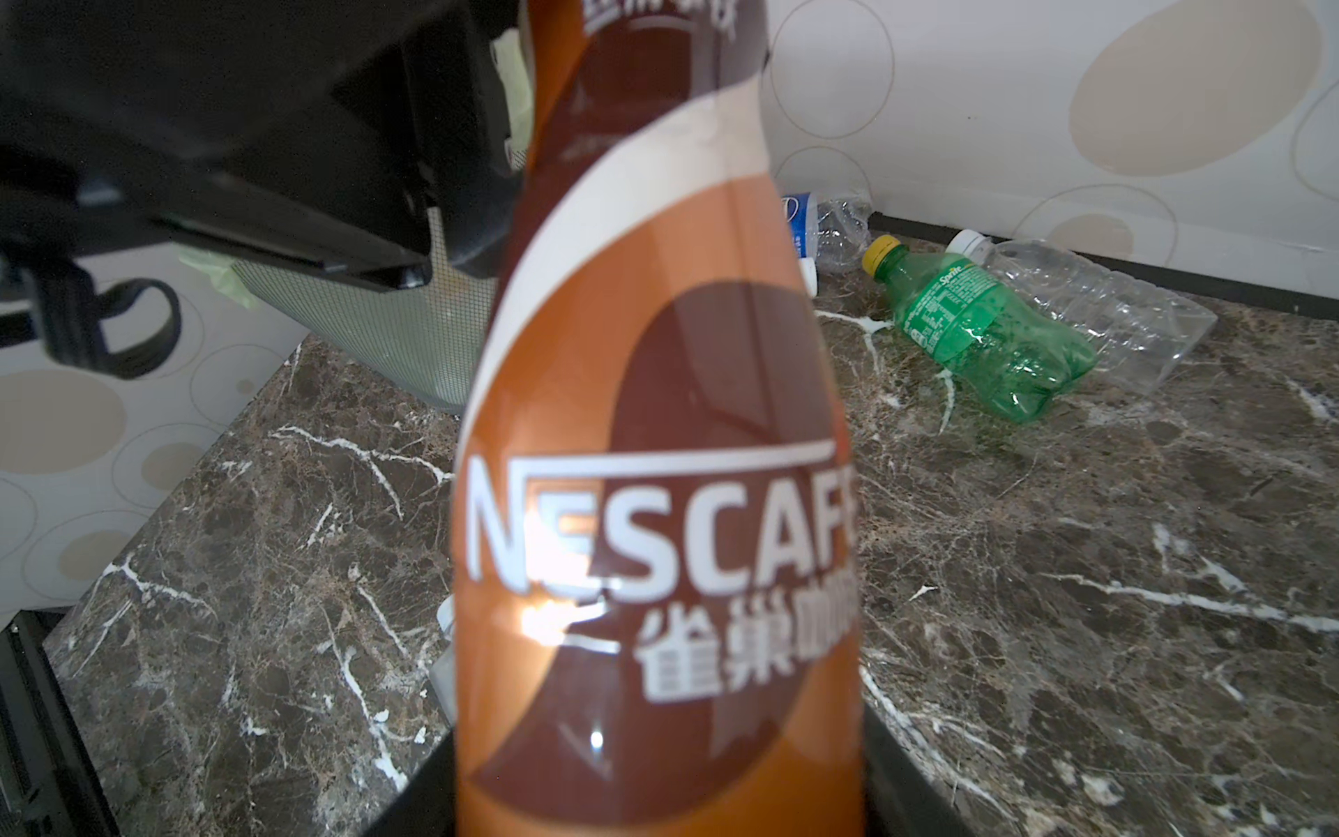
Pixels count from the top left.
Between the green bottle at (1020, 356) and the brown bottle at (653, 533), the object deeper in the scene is the green bottle.
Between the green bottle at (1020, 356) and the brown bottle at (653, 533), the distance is thirty-three centimetres.
